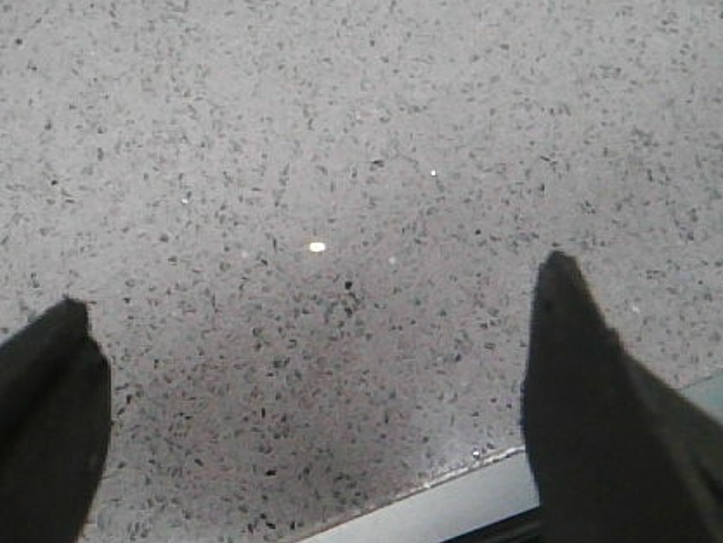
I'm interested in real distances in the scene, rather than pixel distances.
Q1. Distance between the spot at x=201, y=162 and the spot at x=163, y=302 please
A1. Approx. 4.7 centimeters

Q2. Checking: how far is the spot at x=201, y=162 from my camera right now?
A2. Approx. 27.1 centimeters

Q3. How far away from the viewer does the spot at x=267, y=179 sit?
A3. Approx. 27.1 centimeters

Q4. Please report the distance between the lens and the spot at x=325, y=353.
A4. Approx. 26.0 centimeters

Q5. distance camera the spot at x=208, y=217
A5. Approx. 26.7 centimeters

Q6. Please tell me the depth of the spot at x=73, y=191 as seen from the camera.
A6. Approx. 26.7 centimeters

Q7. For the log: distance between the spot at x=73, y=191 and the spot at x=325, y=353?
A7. Approx. 9.5 centimeters

